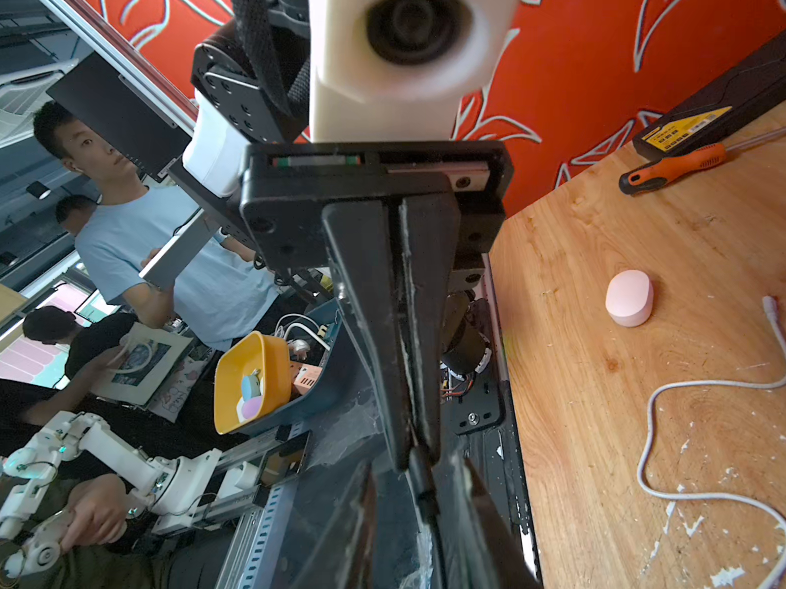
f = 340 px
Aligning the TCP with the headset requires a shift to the right.
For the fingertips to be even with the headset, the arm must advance 10.0 inches.
